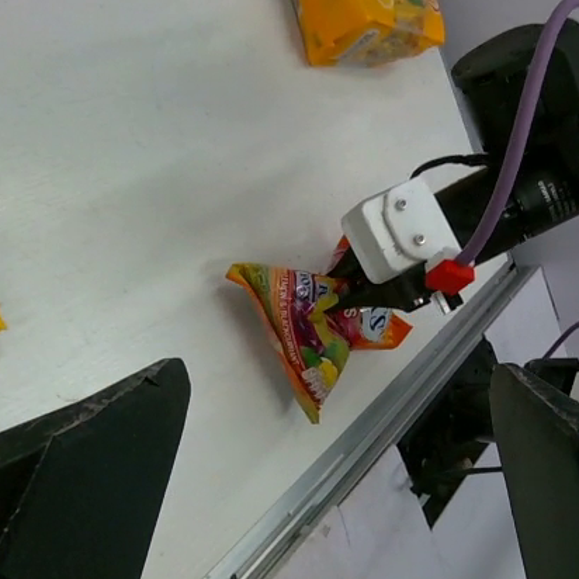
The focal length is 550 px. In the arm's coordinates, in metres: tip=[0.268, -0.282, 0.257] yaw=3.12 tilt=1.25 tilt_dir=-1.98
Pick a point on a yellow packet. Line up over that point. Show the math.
Yellow packet: at (361, 17)
Where the gripper would land: (24, 393)
Gap right in the picture ~ 0.183 m
Gap up in the picture ~ 0.301 m
Picture right, in the arm's axes = (cos(yaw), sin(yaw)) = (cos(3.12), sin(3.12)) = (-1.000, 0.022)
Picture up, in the arm's axes = (-sin(yaw), cos(yaw)) = (-0.022, -1.000)
Move = gap right * picture right + gap up * picture up = 0.183 * (-1.000, 0.022) + 0.301 * (-0.022, -1.000) = (-0.190, -0.297) m
New position = tip + move = (0.268, -0.282) + (-0.190, -0.297) = (0.078, -0.579) m
Distance to move = sqrt((-0.190)**2 + (-0.297)**2) = 0.353 m
Lined up before the move (within 0.02 m)? 0.353 >= 0.02, so no
